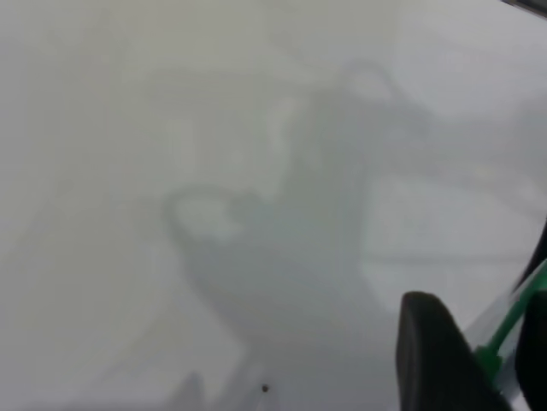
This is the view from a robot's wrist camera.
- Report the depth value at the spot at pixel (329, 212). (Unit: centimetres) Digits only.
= 37.2
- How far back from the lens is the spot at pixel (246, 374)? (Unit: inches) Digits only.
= 12.3
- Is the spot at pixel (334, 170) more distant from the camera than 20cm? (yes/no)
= Yes
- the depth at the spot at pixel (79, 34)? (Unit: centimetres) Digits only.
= 36.5
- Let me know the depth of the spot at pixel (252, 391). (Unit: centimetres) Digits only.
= 31.1
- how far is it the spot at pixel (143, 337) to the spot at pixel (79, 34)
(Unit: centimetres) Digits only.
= 21.3
